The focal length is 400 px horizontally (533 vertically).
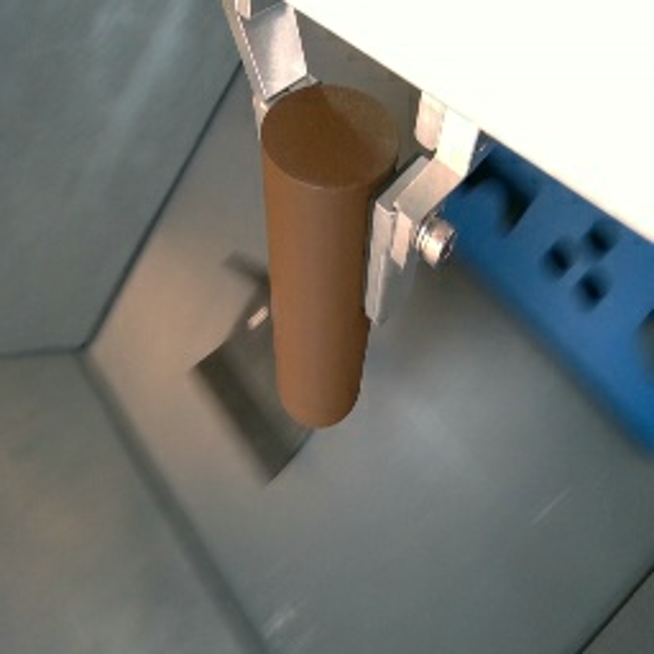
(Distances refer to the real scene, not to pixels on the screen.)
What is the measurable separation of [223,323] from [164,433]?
4.84 inches

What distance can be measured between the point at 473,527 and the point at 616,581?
0.107 m

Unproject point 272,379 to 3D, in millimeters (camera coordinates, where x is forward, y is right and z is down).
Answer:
(412, -49, 41)

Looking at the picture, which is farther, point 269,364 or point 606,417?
point 269,364

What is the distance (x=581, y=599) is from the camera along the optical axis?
1.045 ft

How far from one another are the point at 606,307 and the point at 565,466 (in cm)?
10.8

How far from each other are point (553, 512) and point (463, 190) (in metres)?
0.215

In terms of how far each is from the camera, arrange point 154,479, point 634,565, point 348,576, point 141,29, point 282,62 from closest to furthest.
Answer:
point 282,62
point 634,565
point 348,576
point 141,29
point 154,479

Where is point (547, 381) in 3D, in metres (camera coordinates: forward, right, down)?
(0.334, 0.193, 0.035)

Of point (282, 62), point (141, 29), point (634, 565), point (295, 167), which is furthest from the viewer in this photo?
point (141, 29)

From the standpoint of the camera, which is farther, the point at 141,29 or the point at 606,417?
the point at 141,29

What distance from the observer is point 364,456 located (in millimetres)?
383

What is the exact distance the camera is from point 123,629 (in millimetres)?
387

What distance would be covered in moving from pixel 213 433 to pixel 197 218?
0.606 ft

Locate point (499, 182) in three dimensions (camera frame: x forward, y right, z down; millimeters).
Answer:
(345, 157, -94)

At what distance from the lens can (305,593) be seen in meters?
0.396

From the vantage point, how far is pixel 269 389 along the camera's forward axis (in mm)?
412

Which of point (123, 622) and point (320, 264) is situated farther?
point (123, 622)

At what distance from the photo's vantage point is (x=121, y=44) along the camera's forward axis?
16.21 inches

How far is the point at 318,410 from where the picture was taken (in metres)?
0.169

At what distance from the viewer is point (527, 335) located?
1.117 ft

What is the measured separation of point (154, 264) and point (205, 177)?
101mm

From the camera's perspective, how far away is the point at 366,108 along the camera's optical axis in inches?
5.05
